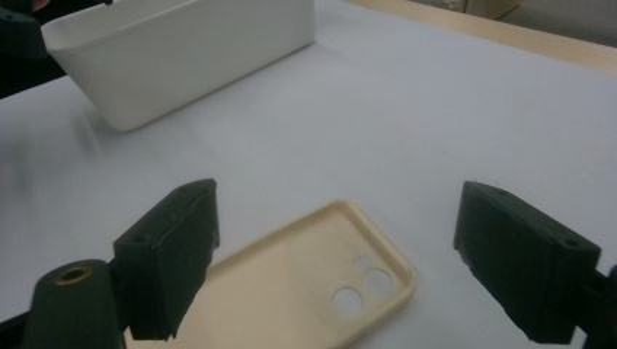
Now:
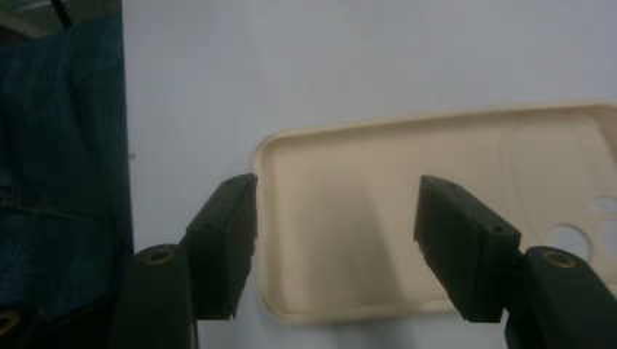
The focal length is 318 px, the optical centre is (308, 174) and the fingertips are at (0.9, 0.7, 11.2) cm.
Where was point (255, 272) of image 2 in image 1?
out of view
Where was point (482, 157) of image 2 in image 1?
[275, 267]
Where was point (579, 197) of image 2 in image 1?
[345, 264]
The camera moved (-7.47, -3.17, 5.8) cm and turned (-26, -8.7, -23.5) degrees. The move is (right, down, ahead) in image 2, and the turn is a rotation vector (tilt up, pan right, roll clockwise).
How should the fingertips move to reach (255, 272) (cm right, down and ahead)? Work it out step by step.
Match in image 1: out of view, so can't triangulate
Depth ~ 13.7 cm
Right of the camera = (x - centre x) * depth / focal length = (255 - 308) * 13.7 / 318 = -2.3 cm
Down from the camera = (y - centre y) * depth / focal length = (272 - 174) * 13.7 / 318 = 4.2 cm
Offset = (right, down, depth) - fingertips = (-2.3, 4.2, 13.7) - (0.9, 0.7, 11.2) = (-3.2, 3.5, 2.5) cm
If I closed now, would that point be between the fingertips? no
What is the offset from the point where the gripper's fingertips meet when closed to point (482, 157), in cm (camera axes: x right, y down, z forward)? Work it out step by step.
Match in image 1: (275, 267)
Lens distortion: small
Without the rotation = (275, 267) rotated by (26, 8.7, 23.5) degrees = (319, 113)
Parallax in x = 319 - 482 = -163 px
Pixels from centre = 319 - 308 = 11 px
Depth = (focal length * move right - pixels from centre * move ahead) / parallax = (318 * (-7.47) - 11 * 5.8) / (-163) = (-2375.46 - 63.8) / (-163) = -2439.26 / (-163) = 15.0 cm
Right of the camera = (x - centre x) * depth / focal length = (482 - 308) * 15.0 / 318 = 8.2 cm
Down from the camera = (y - centre y) * depth / focal length = (157 - 174) * 15.0 / 318 = -0.8 cm
Offset = (right, down, depth) - fingertips = (8.2, -0.8, 15.0) - (0.9, 0.7, 11.2) = (7.3, -1.5, 3.8) cm
If I closed now, would that point be between the fingertips? no
